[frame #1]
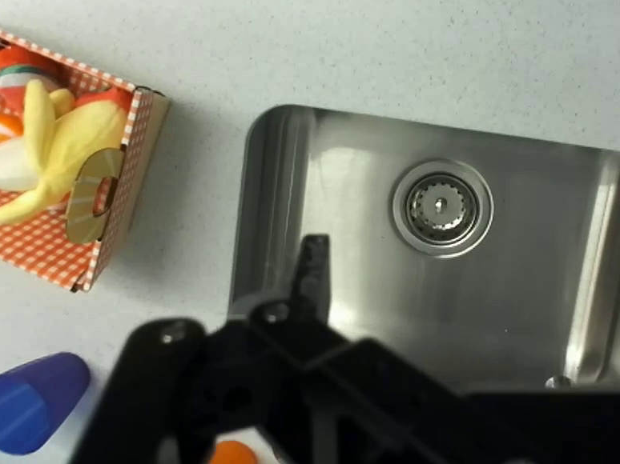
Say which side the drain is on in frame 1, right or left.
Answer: right
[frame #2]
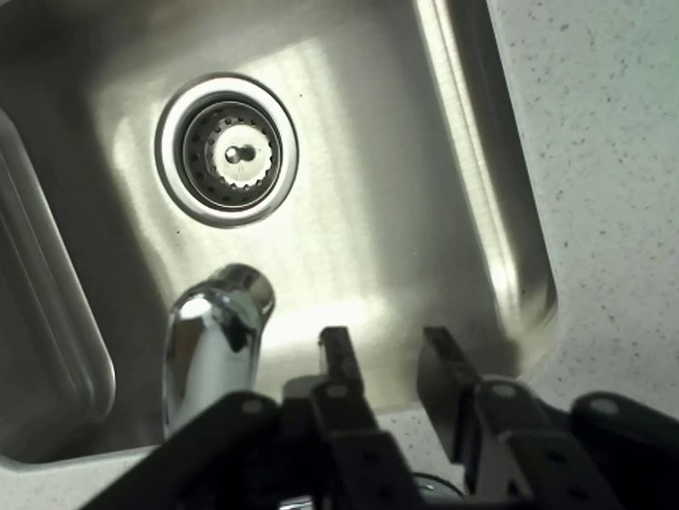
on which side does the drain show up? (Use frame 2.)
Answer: left
